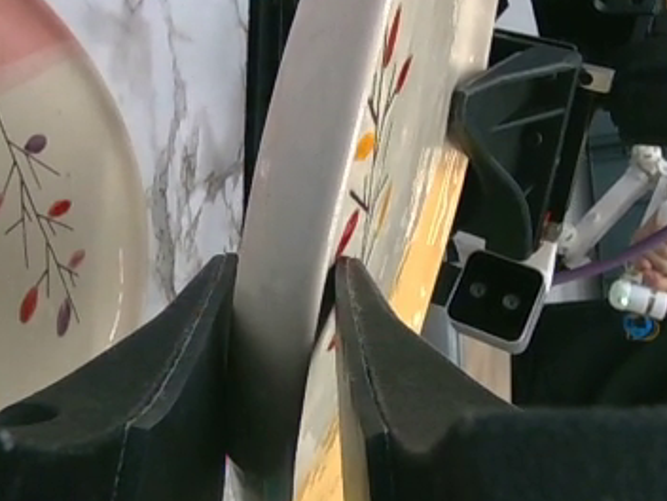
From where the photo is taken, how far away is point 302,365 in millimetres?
91

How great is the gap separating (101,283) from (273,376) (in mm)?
242

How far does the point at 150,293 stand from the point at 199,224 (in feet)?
0.195

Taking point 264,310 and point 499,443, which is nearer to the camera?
point 499,443

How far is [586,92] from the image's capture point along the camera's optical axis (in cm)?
32.3

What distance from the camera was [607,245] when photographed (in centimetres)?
119.3

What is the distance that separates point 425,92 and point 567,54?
11.9cm

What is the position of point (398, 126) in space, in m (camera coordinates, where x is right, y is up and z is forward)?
(0.017, 0.033, 0.193)

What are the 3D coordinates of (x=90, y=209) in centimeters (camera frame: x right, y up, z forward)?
(-10.2, 1.7, 30.9)

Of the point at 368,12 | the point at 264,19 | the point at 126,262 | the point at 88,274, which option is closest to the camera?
the point at 368,12

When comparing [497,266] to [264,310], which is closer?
[264,310]

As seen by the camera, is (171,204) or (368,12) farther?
(171,204)

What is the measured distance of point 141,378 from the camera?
0.087 m

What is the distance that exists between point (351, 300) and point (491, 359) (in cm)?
105.7

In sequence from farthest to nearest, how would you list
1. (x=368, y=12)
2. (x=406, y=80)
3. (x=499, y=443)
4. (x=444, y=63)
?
(x=444, y=63) > (x=406, y=80) > (x=368, y=12) > (x=499, y=443)

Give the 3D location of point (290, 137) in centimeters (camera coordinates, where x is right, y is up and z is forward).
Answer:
(-0.6, 1.6, 10.2)

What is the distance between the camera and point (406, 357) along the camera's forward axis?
0.093 m

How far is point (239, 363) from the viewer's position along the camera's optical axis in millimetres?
92

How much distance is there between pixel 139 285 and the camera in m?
0.335

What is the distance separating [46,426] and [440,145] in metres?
0.240

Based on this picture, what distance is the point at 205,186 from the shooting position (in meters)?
0.416

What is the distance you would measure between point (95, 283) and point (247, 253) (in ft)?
0.728

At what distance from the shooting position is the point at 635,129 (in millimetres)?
377
